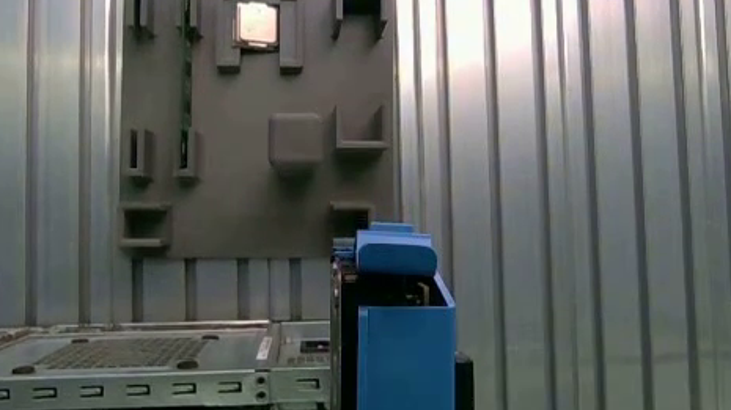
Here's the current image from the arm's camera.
Q1. Determine whether the small silver chip at x=257, y=21 is wider than 16mm. Return a boolean.
A1. True

